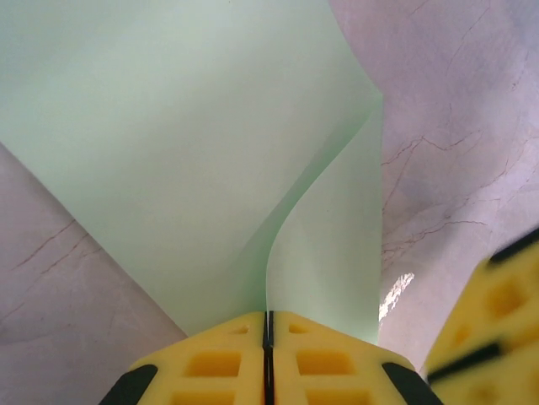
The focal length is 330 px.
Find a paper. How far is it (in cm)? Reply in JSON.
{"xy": [180, 122], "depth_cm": 8.3}
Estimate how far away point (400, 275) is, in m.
0.123
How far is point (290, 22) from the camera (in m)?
0.099
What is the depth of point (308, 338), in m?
0.072
